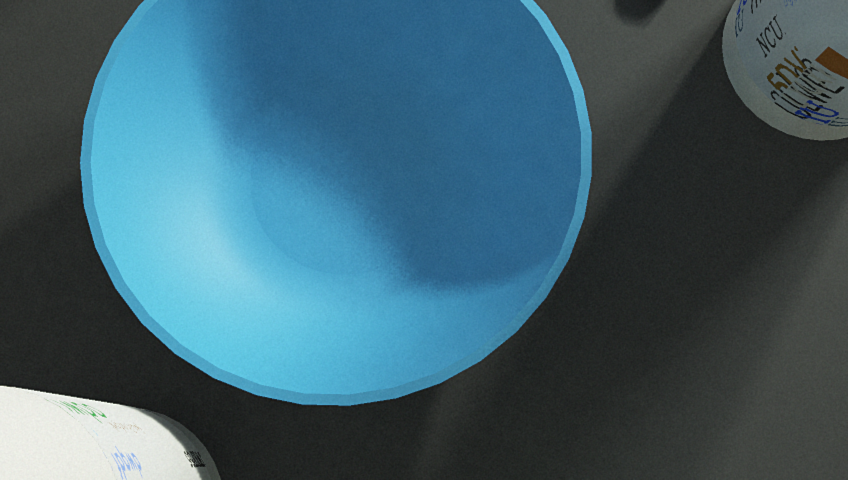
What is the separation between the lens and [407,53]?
0.337 metres

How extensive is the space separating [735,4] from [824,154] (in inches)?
2.25

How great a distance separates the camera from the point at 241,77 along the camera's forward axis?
0.334 m

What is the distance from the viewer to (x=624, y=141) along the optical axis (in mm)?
340

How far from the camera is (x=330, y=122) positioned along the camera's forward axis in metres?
0.337

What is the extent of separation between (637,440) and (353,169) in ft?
0.405

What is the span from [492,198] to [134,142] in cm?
11.1

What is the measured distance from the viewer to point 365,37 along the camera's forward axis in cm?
33.7

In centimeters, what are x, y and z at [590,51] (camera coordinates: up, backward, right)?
(6.3, -34.7, 5.6)

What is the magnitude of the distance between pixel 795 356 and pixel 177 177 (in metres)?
0.202

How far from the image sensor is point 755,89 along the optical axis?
331 mm

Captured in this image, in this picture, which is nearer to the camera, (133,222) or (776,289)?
(133,222)

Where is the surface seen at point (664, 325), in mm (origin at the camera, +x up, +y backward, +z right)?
(-27, -328, 76)

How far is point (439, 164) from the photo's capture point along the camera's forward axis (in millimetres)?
334

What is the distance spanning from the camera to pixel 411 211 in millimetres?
331

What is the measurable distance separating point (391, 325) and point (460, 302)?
22 millimetres

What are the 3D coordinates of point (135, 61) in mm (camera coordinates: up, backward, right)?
(53, -309, -86)

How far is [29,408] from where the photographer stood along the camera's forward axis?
0.197 metres

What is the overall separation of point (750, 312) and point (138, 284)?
0.188 m
